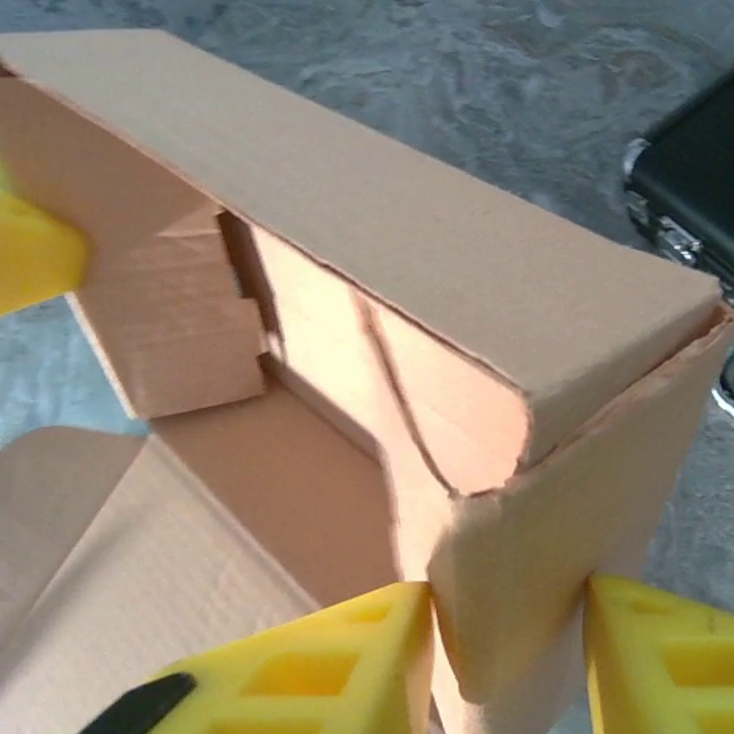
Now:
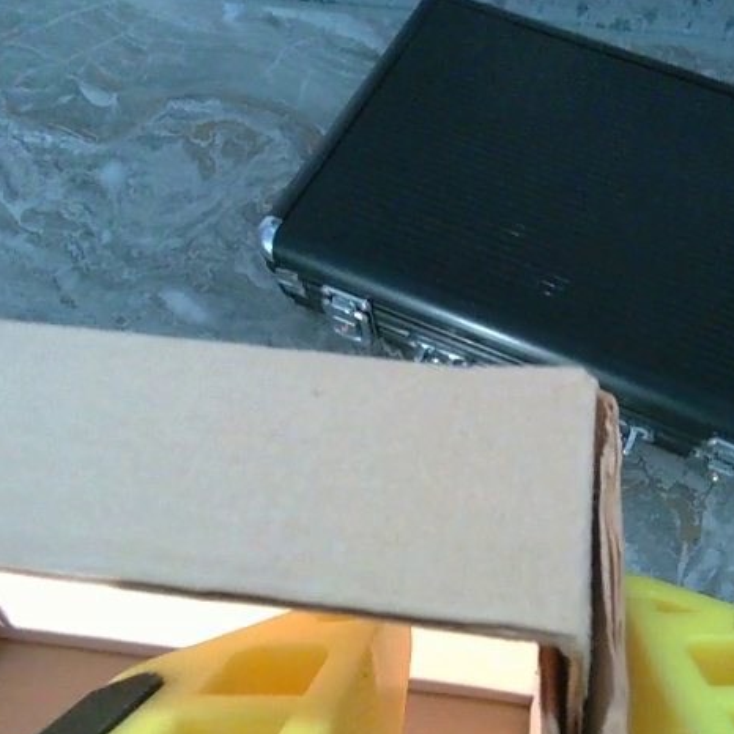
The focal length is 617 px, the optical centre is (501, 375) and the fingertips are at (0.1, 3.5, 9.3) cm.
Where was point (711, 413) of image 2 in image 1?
out of view
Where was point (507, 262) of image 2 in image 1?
out of view
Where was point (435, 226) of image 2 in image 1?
out of view
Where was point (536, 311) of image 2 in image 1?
out of view
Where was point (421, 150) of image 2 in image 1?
out of view
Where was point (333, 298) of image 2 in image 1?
[669, 231]
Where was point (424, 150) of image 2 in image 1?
out of view
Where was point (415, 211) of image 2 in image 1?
out of view
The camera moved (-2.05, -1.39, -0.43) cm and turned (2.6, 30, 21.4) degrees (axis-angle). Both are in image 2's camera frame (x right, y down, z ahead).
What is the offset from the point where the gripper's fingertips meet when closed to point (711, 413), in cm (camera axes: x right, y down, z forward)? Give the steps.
Same point in image 1: out of view, so can't triangulate
Estimated depth ≈ 26.7 cm
Right of the camera = (x - centre x) * depth / focal length = (711 - 501) * 26.7 / 617 = 9.1 cm
Down from the camera = (y - centre y) * depth / focal length = (413 - 375) * 26.7 / 617 = 1.6 cm
From the fingertips = (right, down, depth) - fingertips = (9.1, 1.6, 26.7) - (0.1, 3.5, 9.3) = (9.0, -1.9, 17.4) cm
Would the fingertips close on that exact spot? no
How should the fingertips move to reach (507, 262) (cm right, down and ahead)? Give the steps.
Same point in image 1: out of view, so can't triangulate
Estimated depth ≈ 28.9 cm
Right of the camera = (x - centre x) * depth / focal length = (507 - 501) * 28.9 / 617 = 0.3 cm
Down from the camera = (y - centre y) * depth / focal length = (262 - 375) * 28.9 / 617 = -5.3 cm
From the fingertips = (right, down, depth) - fingertips = (0.3, -5.3, 28.9) - (0.1, 3.5, 9.3) = (0.2, -8.8, 19.6) cm
Would the fingertips close on that exact spot? no
